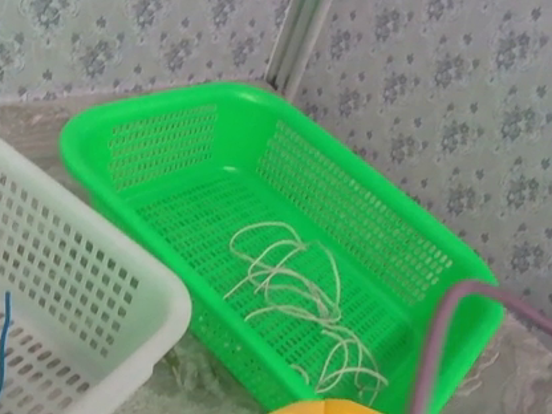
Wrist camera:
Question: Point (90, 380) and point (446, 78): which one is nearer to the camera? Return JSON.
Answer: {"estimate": "point (90, 380)"}

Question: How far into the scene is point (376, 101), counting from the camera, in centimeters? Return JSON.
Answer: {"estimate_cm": 77.1}

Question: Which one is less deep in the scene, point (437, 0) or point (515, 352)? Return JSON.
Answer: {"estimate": "point (515, 352)"}

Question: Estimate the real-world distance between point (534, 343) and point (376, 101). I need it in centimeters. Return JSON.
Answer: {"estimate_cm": 39.9}

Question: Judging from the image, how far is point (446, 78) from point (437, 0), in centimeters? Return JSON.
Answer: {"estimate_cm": 9.9}

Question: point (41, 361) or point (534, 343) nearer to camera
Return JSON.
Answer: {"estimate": "point (41, 361)"}

